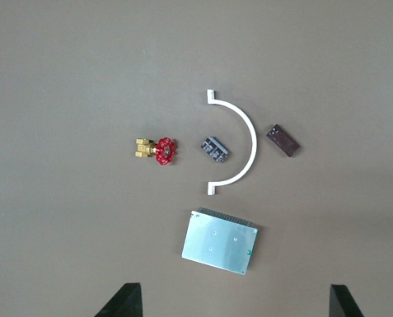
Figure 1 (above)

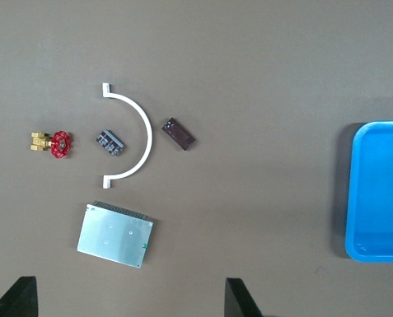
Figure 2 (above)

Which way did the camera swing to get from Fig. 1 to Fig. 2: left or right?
right
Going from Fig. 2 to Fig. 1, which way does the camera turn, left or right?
left
